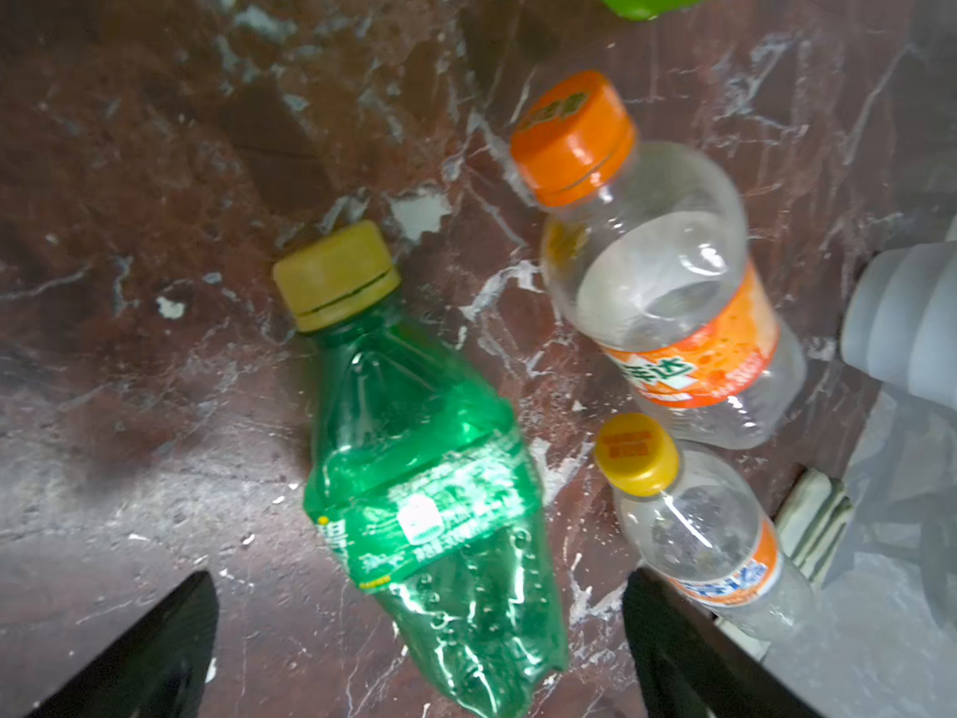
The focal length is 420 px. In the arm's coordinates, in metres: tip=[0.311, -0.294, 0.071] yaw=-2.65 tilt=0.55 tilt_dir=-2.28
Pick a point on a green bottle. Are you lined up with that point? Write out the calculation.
Green bottle: pixel (424, 508)
Going straight down, the gripper lands at: (364, 521)
Error right in the image ≈ 0.017 m
Error up in the image ≈ 0.001 m
Image right, in the arm's axes = (cos(yaw), sin(yaw)) = (cos(-2.65), sin(-2.65)) = (-0.882, -0.472)
Image up, in the arm's axes = (-sin(yaw), cos(yaw)) = (0.472, -0.882)
Move = error right × image right + error up × image up = 0.017 × (-0.882, -0.472) + 0.001 × (0.472, -0.882) = (-0.015, -0.009) m
Target = tip + move = (0.311, -0.294) + (-0.015, -0.009) = (0.296, -0.303) m
Length of the move = √((-0.015)² + (-0.009)²) = 0.017 m
Lined up (within 0.02 m)? 0.017 < 0.02, so yes
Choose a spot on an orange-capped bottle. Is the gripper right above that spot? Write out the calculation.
Orange-capped bottle: pixel (651, 275)
Going straight down, the gripper lands at: (364, 521)
Error right in the image ≈ 0.084 m
Error up in the image ≈ 0.061 m
Image right, in the arm's axes = (cos(yaw), sin(yaw)) = (cos(-2.65), sin(-2.65)) = (-0.882, -0.472)
Image up, in the arm's axes = (-sin(yaw), cos(yaw)) = (0.472, -0.882)
Move = error right × image right + error up × image up = 0.084 × (-0.882, -0.472) + 0.061 × (0.472, -0.882) = (-0.045, -0.093) m
Target = tip + move = (0.311, -0.294) + (-0.045, -0.093) = (0.266, -0.387) m
Length of the move = √((-0.045)² + (-0.093)²) = 0.103 m
Lined up (within 0.02 m)? 0.103 ≥ 0.02, so no
